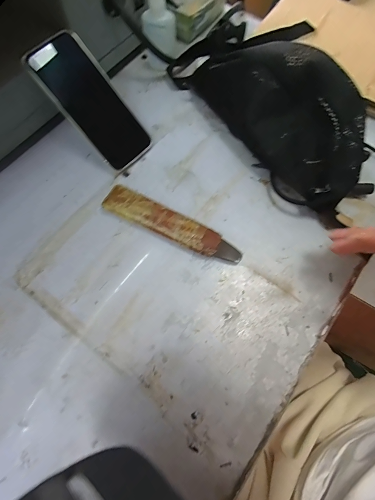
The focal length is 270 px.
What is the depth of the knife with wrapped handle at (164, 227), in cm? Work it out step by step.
Opposite edges: (107, 195), (241, 257)
True size across the line of sight ≈ 18.9 cm
Size in pixels = √((241 - 107)² + (257 - 195)²) = 148 px
Distance from the camera = focal length · true size / size in pixels = 270 · 18.9 / 148 = 34.5 cm
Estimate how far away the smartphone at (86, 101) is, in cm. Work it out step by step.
Opposite edges: (44, 41), (136, 161)
True size across the line of sight ≈ 19.9 cm
Size in pixels = √((136 - 44)² + (161 - 41)²) = 151 px
Distance from the camera = focal length · true size / size in pixels = 270 · 19.9 / 151 = 35.6 cm
